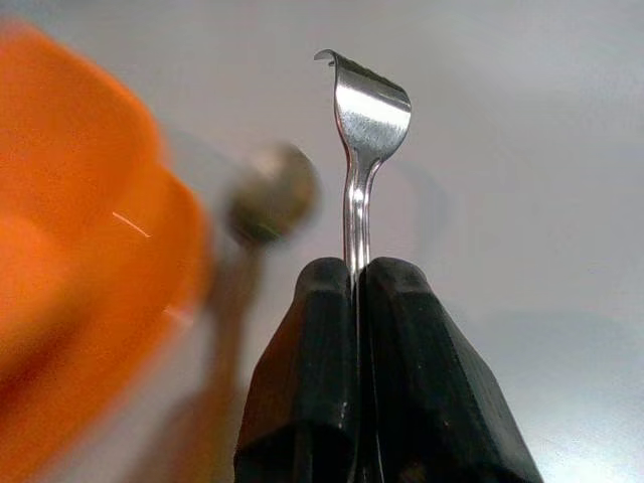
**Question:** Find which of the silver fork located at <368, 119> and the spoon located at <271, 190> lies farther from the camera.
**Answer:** the spoon

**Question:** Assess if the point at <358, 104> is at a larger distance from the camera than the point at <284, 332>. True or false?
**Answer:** true

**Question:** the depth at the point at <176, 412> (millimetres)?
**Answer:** 138 mm

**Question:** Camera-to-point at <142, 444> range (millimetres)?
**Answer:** 130 mm

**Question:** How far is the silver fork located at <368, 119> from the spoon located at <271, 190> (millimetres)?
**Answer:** 100 mm

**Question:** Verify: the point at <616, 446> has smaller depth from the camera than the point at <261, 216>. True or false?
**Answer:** true

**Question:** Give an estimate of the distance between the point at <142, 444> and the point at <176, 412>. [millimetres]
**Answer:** 13 mm

